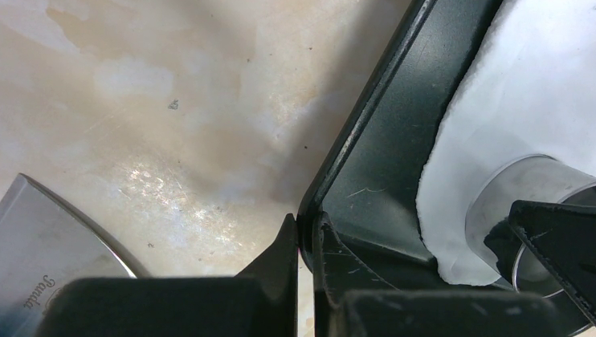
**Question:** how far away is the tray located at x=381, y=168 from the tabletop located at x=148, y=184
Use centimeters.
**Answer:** 10cm

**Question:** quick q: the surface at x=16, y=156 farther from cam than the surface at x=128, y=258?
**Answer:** no

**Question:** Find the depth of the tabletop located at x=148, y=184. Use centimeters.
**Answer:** 14cm

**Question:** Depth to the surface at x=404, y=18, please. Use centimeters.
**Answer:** 14cm

